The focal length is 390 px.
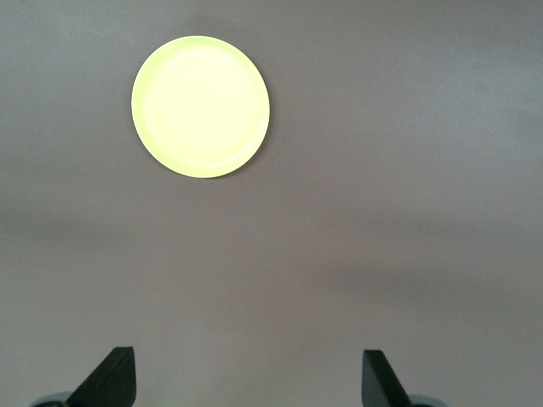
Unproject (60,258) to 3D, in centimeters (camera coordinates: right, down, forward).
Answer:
(-32.5, 8.5, 59.6)

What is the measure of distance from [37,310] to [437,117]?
68.1 centimetres

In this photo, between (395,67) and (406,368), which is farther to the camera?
(406,368)

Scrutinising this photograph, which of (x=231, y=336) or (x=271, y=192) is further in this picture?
(x=231, y=336)

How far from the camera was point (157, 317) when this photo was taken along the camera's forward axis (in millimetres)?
619

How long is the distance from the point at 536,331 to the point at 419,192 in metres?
0.325

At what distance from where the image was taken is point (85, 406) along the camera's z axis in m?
0.111

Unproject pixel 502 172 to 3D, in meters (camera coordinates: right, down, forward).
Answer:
(0.343, -0.046, 0.566)

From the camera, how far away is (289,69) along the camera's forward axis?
534 mm

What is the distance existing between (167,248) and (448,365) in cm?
50.8

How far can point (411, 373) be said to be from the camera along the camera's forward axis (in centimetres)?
64.4

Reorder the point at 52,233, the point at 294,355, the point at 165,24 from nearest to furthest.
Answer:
the point at 165,24, the point at 52,233, the point at 294,355

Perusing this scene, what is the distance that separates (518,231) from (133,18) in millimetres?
636

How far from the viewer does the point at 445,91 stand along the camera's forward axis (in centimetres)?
54.0

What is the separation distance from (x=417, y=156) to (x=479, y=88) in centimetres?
12.4

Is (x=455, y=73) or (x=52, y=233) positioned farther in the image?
(x=52, y=233)

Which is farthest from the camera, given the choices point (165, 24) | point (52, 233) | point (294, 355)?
point (294, 355)

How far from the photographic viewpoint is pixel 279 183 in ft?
1.868

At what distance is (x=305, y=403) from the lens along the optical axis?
65.8 centimetres

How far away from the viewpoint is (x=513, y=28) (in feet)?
1.710

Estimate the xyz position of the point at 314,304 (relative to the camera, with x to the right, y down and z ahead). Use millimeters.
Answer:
(69, 162, 613)

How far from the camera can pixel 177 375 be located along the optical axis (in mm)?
644

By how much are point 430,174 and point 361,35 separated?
21.9 cm
